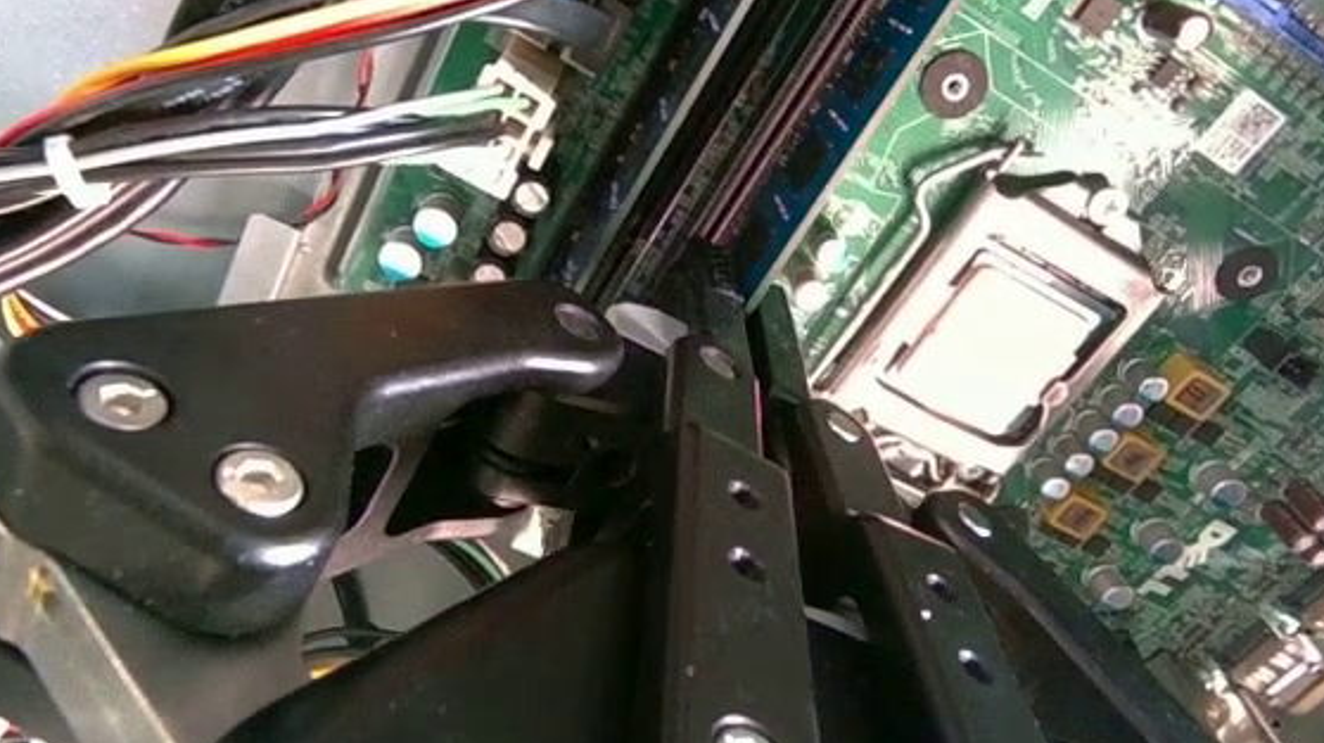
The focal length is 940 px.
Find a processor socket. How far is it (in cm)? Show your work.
Location: (1021, 302)
Opposite edges: (903, 438), (1085, 226)
Size in pixels = √((1085 − 903)² + (438 − 226)²) = 279 px
True size ≈ 5.5 cm
Distance = focal length × true size ÷ size in pixels = 940 × 5.5 ÷ 279 = 18.5 cm
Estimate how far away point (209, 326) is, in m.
0.086
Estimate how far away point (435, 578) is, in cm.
23.5
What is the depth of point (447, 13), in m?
0.112
